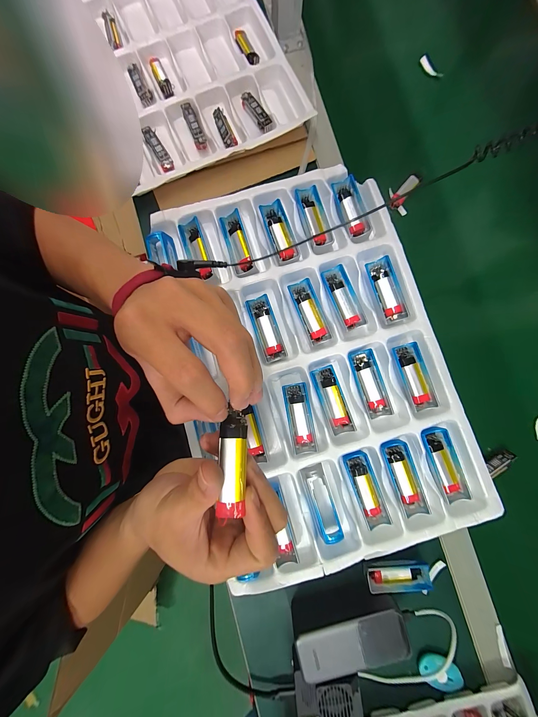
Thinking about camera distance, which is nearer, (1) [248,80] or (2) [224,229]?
(2) [224,229]

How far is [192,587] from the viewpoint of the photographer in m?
1.008

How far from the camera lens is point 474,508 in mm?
275

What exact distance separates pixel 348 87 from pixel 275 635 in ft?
4.775

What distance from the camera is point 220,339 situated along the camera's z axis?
0.411ft

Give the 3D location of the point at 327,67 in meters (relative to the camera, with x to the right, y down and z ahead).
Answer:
(0.195, -0.969, 0.826)

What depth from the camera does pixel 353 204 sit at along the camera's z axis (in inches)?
12.50

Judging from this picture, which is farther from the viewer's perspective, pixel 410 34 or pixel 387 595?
pixel 410 34

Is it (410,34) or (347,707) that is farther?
(410,34)

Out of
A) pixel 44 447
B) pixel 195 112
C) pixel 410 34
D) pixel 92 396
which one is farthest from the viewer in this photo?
pixel 410 34

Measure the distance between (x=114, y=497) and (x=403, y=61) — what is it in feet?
4.268

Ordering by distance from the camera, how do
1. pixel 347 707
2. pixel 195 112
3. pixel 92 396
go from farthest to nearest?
pixel 195 112
pixel 347 707
pixel 92 396

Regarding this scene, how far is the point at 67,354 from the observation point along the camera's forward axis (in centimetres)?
22.0

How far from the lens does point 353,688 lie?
0.288m

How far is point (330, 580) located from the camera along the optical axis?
0.344m

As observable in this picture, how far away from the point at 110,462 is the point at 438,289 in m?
1.147

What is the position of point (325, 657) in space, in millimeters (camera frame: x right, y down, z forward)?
(64, 338, 281)

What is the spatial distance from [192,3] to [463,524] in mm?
879

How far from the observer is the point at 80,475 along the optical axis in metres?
0.221

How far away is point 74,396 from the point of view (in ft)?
0.727

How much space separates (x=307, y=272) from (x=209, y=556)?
0.289 meters

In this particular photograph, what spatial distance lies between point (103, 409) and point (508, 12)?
1.135 meters

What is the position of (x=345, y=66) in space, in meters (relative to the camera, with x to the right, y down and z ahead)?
(0.252, -0.961, 0.817)
